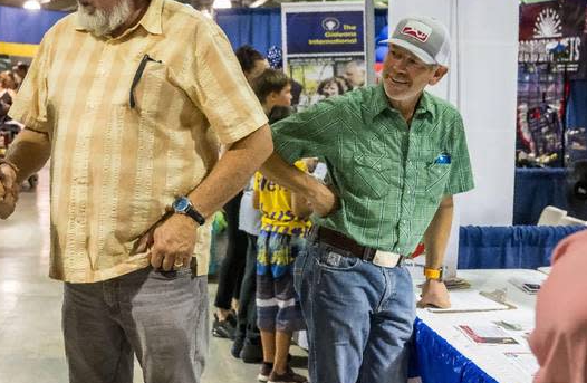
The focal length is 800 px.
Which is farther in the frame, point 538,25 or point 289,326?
point 538,25

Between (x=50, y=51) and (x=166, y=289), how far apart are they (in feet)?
2.42

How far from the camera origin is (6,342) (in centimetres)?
468

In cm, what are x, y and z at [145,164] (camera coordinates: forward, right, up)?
(197, -37, 7)

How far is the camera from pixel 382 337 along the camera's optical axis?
2.66m

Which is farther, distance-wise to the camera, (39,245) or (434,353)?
(39,245)

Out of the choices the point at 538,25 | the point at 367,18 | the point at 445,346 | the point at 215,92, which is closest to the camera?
the point at 215,92

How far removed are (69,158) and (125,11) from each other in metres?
0.40

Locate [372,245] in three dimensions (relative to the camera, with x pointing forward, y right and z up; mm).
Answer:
(2523, 237, -164)

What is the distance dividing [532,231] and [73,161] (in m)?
2.96

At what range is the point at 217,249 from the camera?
242 inches

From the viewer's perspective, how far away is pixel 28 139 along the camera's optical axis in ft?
7.31

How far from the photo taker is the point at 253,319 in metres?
4.61

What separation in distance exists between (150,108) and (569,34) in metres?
5.60

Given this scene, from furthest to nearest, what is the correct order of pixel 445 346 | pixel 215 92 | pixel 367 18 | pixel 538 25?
pixel 538 25 > pixel 367 18 > pixel 445 346 > pixel 215 92

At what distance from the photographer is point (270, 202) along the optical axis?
4.34 metres

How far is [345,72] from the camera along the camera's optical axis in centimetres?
601

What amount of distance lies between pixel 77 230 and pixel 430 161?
1.20m

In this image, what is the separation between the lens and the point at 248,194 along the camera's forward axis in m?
4.58

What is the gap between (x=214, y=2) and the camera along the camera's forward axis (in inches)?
591

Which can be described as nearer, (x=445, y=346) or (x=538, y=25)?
(x=445, y=346)

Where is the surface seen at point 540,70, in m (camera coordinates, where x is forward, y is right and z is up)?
(7.17, 2.11, 1.05)

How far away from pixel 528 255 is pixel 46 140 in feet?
9.41
